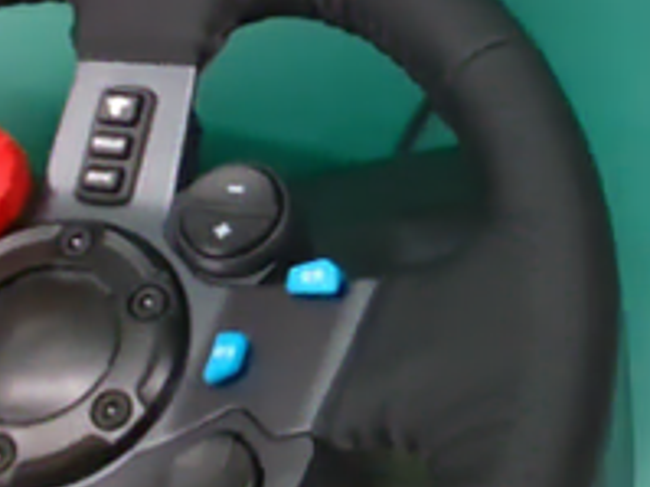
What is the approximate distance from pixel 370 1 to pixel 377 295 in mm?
80

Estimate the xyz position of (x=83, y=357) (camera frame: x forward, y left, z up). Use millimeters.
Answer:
(366, 58, -28)

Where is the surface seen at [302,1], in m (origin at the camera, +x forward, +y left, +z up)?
(0.393, 0.006, 0.064)

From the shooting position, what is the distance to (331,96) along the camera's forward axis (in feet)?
1.665

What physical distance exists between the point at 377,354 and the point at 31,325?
9.1 cm

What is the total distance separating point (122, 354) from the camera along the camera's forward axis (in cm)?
36.2

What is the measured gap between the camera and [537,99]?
1.136 feet

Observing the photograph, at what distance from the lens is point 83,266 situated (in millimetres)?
376

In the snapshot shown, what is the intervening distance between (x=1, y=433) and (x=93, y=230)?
2.17 inches

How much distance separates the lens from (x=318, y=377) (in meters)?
0.342

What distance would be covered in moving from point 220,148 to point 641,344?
0.535ft

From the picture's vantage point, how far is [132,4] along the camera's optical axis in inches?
15.78

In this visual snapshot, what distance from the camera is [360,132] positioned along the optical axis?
50.9 cm

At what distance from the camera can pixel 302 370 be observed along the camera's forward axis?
346 mm

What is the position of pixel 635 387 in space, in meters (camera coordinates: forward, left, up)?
(0.518, -0.110, -0.051)

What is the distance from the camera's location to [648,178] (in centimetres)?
49.6

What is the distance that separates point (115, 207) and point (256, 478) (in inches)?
3.58

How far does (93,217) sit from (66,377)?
0.150 feet
